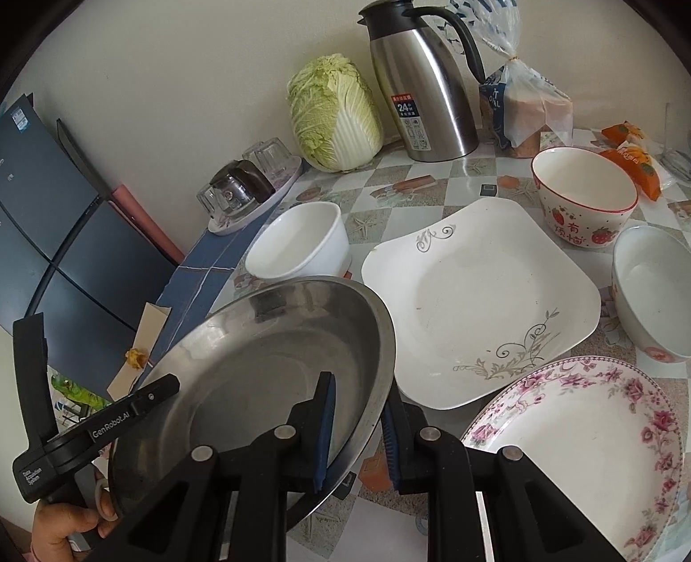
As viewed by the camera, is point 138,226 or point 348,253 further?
point 138,226

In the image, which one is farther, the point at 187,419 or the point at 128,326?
the point at 128,326

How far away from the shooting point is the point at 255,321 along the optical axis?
240 millimetres

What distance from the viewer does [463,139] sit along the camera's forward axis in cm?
34.6

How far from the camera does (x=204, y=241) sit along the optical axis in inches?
23.61

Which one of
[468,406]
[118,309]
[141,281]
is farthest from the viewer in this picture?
[141,281]

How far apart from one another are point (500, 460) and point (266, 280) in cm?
24.2

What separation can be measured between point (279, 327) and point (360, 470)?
135mm

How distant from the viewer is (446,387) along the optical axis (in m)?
0.157

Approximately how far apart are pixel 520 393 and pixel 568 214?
0.152 metres

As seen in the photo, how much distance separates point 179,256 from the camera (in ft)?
4.618

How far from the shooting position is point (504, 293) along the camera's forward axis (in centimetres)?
19.7

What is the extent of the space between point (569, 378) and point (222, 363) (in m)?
0.284

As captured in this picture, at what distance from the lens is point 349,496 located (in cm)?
15.2

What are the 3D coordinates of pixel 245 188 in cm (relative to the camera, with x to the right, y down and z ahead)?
(-20.6, -19.5, 51.5)

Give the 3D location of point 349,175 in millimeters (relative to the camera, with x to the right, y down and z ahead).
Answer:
(7, -188, 460)

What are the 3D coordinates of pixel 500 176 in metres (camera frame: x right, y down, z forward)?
(0.196, -0.139, 0.292)

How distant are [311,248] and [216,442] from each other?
25.7cm

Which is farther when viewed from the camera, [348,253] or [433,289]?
[348,253]

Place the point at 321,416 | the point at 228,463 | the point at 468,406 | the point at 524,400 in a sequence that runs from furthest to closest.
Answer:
the point at 468,406
the point at 524,400
the point at 321,416
the point at 228,463

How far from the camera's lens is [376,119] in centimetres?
40.0

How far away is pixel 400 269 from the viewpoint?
0.250m

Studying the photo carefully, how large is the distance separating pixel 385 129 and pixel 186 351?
1.556ft
